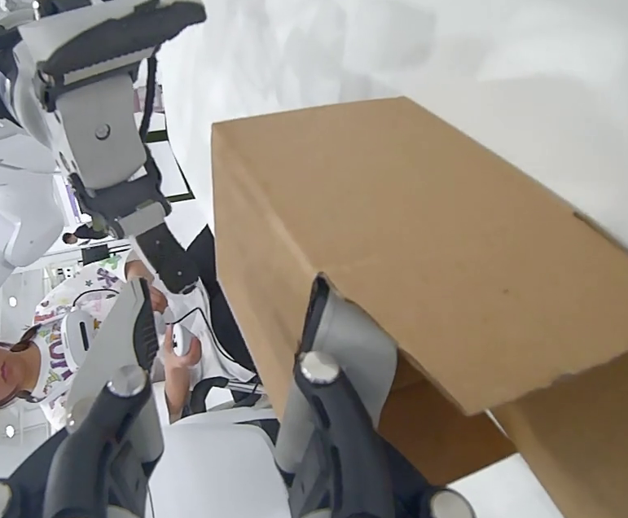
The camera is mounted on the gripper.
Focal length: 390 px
(1) Of the two, the spot at (511, 74) and the spot at (323, 63), which is closest to the camera?
Solution: The spot at (511, 74) is closest.
(2) How far into the scene is the spot at (226, 497), counting from the camera? No need to be exact.
Solution: Estimated at 18 in.
(3) Please tell me the depth of the spot at (559, 492) as seen from the camera. No need to be exact.
Solution: Close to 5 in.
